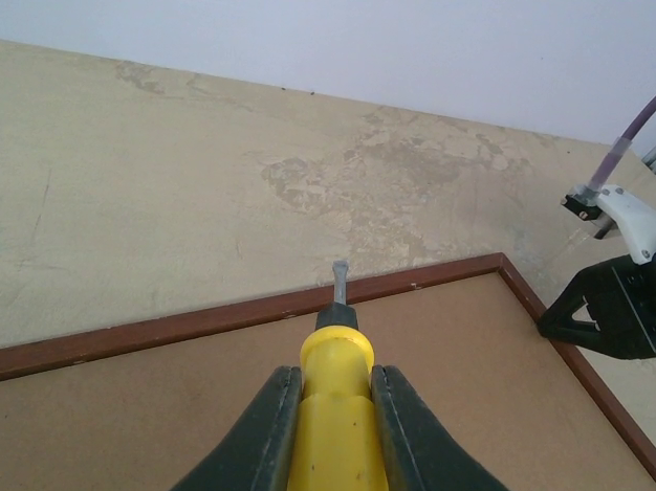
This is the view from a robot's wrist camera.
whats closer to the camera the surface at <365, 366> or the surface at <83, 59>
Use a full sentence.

Of the two, the surface at <365, 366> and the surface at <83, 59>, the one nearest the camera is the surface at <365, 366>.

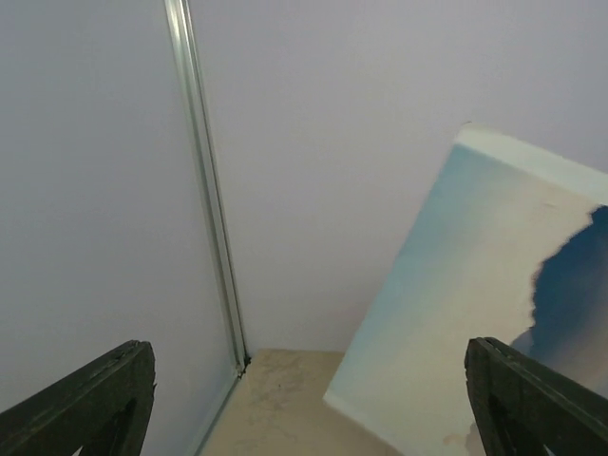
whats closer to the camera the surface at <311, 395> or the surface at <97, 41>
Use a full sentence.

Of the two, the surface at <311, 395> and the surface at <97, 41>, the one nearest the camera is the surface at <97, 41>.

